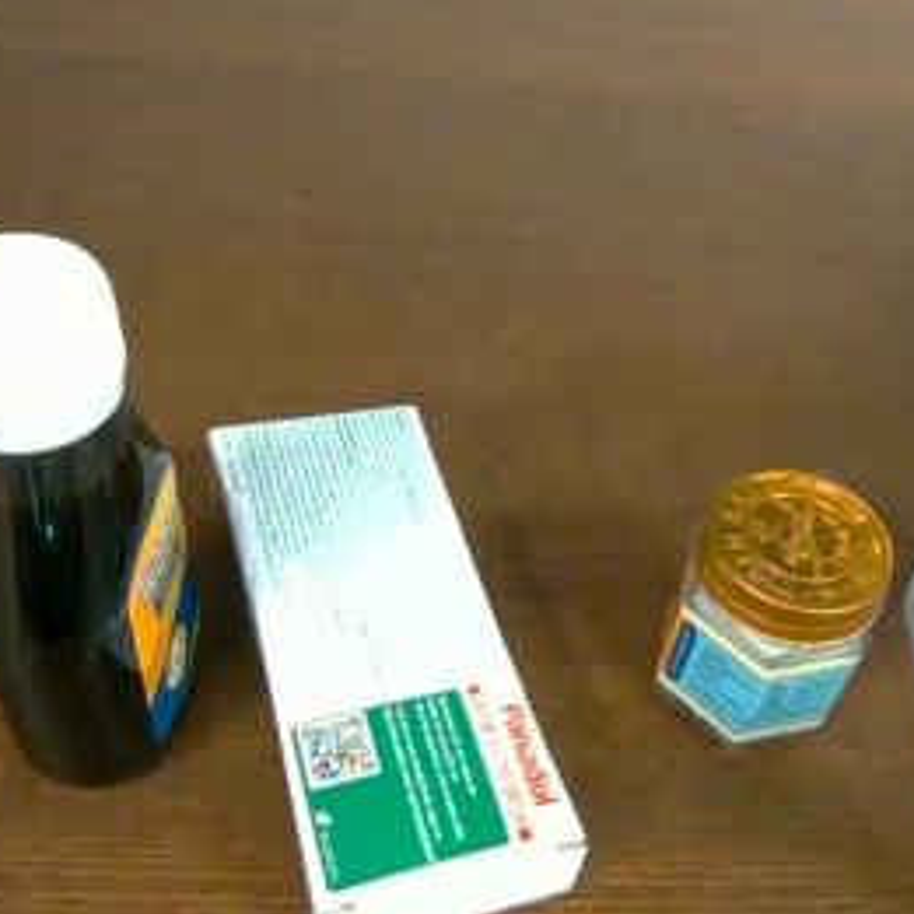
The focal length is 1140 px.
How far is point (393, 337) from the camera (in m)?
0.342
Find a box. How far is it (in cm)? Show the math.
Position in the image: (442, 835)
Endpoints: (275, 693), (501, 644)
Apparent span = sqrt((501 - 275)^2 + (693 - 644)^2) = 231 px
Physical span: about 4.6 cm
Distance = focal length * physical span / apparent span = 1140 * 4.6 / 231 = 22.7 cm
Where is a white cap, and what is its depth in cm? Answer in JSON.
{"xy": [5, 302], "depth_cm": 17.1}
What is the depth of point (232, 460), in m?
0.263
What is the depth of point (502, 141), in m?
0.425
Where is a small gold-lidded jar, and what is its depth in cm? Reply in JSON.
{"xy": [782, 590], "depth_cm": 22.6}
